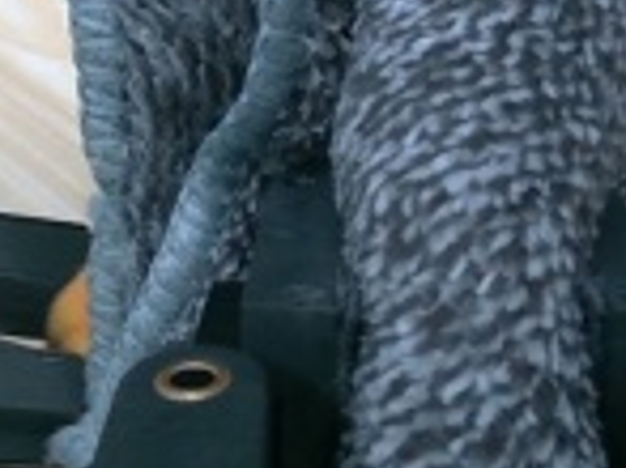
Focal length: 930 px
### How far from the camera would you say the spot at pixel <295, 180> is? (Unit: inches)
About 3.7 in from the camera.

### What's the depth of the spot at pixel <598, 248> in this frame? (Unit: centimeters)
8.4 cm.

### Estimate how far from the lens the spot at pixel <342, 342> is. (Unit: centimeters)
Roughly 7.6 cm from the viewpoint.

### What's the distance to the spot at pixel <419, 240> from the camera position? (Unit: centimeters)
Estimated at 7.6 cm.

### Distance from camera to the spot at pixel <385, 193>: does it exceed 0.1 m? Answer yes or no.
no

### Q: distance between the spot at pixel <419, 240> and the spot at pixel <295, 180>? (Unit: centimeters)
Close to 2.2 cm.

